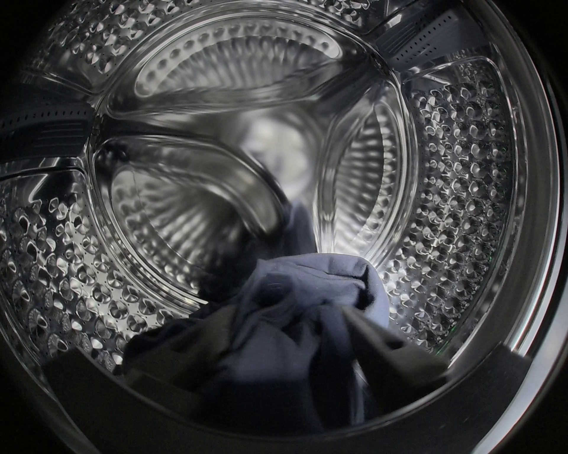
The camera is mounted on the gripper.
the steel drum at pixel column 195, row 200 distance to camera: 16.1 cm
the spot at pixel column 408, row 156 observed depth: 21.6 cm
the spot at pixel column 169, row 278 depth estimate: 17.8 cm
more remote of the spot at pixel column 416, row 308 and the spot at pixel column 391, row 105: the spot at pixel column 391, row 105
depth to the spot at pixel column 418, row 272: 17.9 cm
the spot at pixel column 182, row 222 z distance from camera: 16.5 cm
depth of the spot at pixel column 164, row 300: 16.5 cm
